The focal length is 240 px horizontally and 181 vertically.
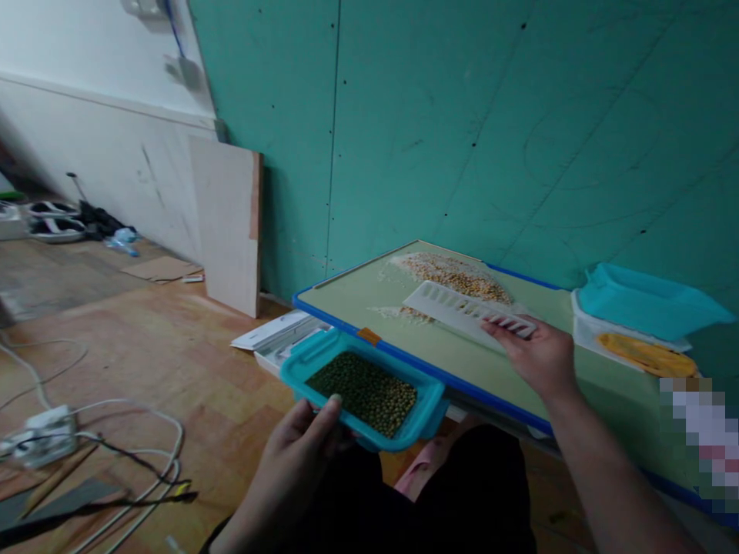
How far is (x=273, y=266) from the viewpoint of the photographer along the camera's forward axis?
133.9 centimetres

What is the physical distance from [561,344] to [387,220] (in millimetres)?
624

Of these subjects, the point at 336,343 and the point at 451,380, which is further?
the point at 336,343

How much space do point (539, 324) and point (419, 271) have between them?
0.31 m

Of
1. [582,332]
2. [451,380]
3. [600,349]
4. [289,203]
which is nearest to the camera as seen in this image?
[451,380]

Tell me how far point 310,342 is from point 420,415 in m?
0.19

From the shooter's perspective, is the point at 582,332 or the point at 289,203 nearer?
the point at 582,332

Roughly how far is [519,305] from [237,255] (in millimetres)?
1151

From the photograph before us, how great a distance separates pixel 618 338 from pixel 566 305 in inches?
5.95

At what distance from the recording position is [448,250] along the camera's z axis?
0.65 meters

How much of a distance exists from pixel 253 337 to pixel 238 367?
15.4 cm

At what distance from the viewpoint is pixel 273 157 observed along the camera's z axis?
871mm

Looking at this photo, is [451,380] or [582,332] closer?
[451,380]

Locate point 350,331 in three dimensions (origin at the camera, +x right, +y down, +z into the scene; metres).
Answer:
(-0.026, 0.106, 0.368)

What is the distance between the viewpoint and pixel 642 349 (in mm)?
346

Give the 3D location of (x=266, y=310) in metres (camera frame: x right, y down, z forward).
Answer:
(-0.505, 0.225, 1.321)

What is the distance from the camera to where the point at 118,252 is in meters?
1.79

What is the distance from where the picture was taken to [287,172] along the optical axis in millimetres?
881

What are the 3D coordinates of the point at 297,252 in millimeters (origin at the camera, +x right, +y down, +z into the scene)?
(-315, -148, 1163)

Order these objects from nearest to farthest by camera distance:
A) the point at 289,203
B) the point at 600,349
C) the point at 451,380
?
the point at 451,380
the point at 600,349
the point at 289,203

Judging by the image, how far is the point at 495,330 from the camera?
265 mm

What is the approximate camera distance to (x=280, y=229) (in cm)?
112.8

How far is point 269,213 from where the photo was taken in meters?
1.11
